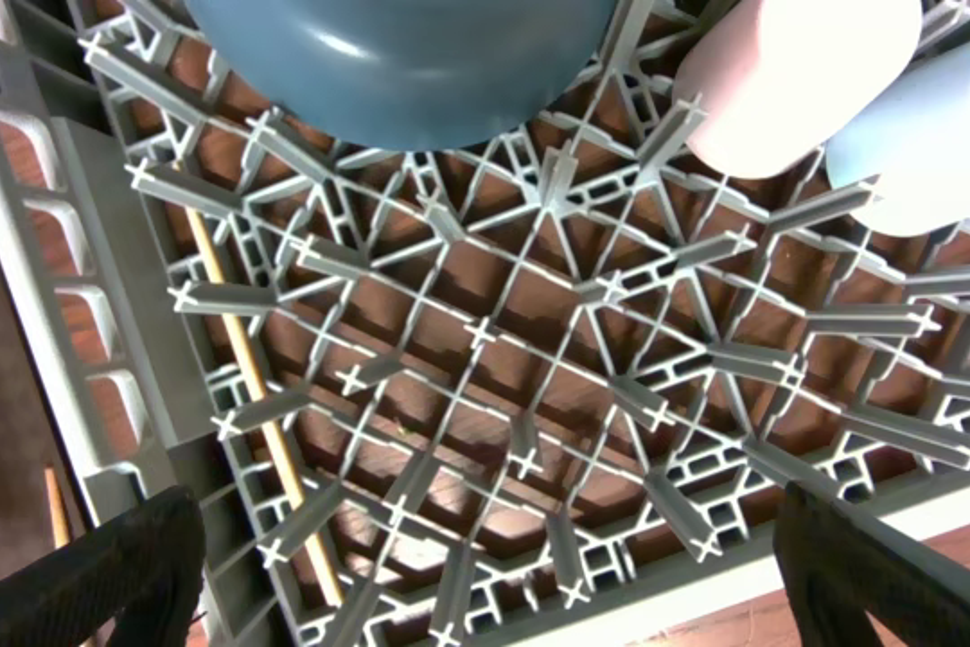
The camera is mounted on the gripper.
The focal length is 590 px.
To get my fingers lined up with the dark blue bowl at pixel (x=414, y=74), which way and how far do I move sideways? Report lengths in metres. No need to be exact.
left 0.03 metres
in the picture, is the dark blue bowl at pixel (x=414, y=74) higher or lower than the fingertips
higher
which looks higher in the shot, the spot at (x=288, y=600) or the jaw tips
the jaw tips
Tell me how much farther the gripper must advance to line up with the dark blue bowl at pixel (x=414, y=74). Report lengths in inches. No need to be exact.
around 7 inches
